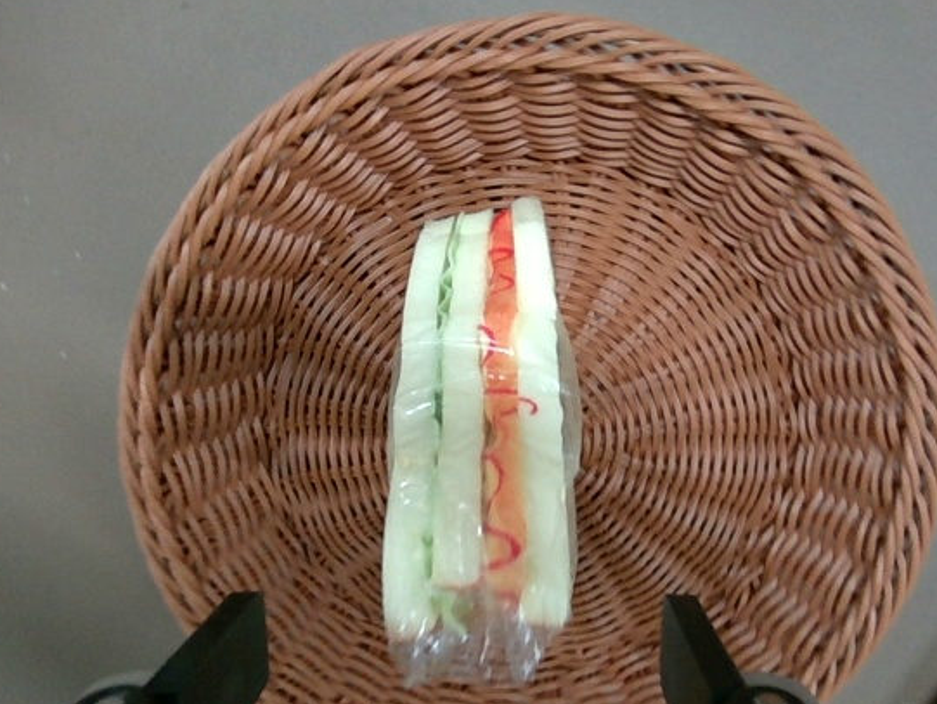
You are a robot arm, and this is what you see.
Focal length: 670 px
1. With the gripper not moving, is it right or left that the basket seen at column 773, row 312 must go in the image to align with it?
left
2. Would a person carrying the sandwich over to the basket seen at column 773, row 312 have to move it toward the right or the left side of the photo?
right
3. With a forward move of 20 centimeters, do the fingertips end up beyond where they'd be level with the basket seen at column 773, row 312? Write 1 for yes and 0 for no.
1
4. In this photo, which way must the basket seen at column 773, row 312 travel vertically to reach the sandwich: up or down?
down
